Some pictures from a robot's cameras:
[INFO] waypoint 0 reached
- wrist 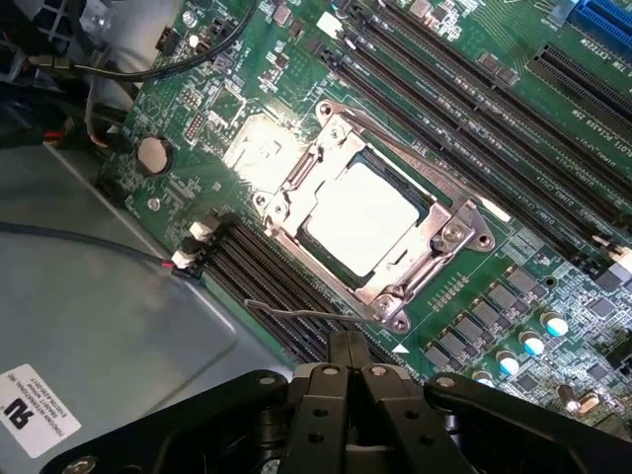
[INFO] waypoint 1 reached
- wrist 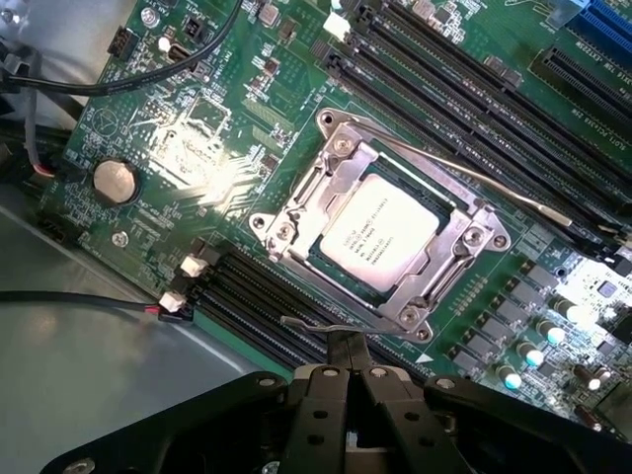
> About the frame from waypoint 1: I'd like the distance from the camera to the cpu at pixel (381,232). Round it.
17 centimeters.
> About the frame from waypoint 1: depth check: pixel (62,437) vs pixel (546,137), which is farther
Pixel (62,437) is further away.
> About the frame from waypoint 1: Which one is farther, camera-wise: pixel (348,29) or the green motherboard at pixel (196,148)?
The green motherboard at pixel (196,148), I'd say.
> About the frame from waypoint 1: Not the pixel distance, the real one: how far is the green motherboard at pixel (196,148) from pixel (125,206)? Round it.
~5 centimeters
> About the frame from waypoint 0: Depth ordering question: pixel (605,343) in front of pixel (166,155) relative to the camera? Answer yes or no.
yes
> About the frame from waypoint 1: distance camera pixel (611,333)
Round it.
I'd say 18 centimeters.
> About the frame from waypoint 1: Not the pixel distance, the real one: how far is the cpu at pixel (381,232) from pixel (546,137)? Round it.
My estimate is 8 centimeters.
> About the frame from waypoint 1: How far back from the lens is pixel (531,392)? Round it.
Around 19 centimeters.
